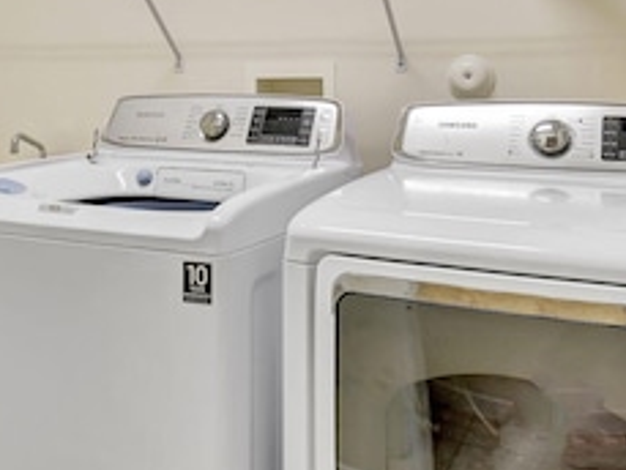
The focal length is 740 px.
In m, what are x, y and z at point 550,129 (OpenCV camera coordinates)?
(0.46, -0.21, 1.46)

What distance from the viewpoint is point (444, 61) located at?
1882 mm

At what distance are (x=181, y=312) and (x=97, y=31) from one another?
4.54 ft

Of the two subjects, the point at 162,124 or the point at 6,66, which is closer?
the point at 162,124

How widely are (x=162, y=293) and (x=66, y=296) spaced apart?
0.18 meters

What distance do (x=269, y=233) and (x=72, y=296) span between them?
1.13ft

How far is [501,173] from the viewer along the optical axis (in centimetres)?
149

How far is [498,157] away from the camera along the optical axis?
1503mm

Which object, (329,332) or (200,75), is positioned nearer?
(329,332)

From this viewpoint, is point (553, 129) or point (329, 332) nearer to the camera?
point (329, 332)

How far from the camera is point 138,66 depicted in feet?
7.21

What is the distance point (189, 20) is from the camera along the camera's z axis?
2.12 meters

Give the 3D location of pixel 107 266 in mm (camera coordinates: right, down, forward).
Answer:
(-339, 46, 1215)

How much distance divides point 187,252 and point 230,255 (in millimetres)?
69

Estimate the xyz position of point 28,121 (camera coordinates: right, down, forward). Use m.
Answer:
(-0.94, -0.38, 2.36)

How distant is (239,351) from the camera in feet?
3.95

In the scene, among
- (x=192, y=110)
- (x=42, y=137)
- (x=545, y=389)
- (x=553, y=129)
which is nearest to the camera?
(x=545, y=389)

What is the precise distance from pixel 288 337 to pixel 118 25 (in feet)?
4.65

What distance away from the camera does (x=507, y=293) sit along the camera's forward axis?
1035mm

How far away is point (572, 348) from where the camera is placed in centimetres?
109

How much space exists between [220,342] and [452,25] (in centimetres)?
110

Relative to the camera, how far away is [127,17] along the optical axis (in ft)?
7.20

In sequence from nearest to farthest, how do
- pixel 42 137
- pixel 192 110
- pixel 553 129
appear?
pixel 553 129 < pixel 192 110 < pixel 42 137
